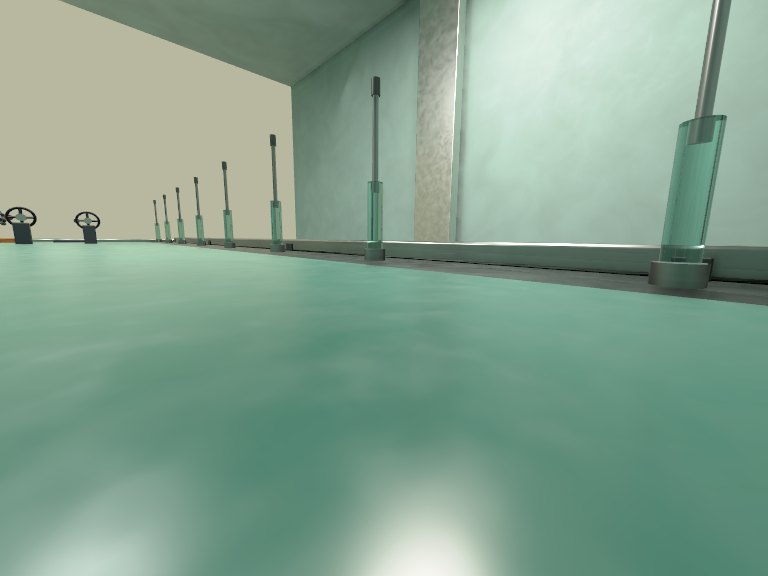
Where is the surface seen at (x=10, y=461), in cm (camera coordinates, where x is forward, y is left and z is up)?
(6.2, 7.5, -3.5)

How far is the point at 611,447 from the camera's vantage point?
0.07 metres

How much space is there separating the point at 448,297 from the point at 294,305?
11.7 cm

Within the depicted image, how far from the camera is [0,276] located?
337 mm

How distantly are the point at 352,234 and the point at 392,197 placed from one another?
775 mm

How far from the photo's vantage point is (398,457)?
0.06m

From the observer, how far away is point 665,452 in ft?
0.22

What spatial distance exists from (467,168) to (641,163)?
1.14m

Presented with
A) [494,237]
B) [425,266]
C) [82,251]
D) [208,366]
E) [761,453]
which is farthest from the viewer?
[494,237]

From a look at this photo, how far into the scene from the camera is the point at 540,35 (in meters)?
2.05

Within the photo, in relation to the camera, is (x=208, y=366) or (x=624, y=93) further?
(x=624, y=93)

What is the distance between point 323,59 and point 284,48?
0.46 m

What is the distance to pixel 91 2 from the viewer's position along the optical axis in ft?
9.36

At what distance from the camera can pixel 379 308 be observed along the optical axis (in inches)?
7.93

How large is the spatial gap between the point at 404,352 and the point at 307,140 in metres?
4.72

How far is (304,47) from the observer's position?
11.454ft

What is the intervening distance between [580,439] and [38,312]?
27.4 centimetres

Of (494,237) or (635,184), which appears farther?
(494,237)

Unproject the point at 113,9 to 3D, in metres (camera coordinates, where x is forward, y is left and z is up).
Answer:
(2.939, 2.598, 2.675)

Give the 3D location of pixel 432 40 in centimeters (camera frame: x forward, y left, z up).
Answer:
(251.2, -39.8, 203.2)

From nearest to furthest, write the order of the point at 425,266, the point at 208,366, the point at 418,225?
the point at 208,366 → the point at 425,266 → the point at 418,225

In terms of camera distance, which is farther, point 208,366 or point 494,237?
point 494,237

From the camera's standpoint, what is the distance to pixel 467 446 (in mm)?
68
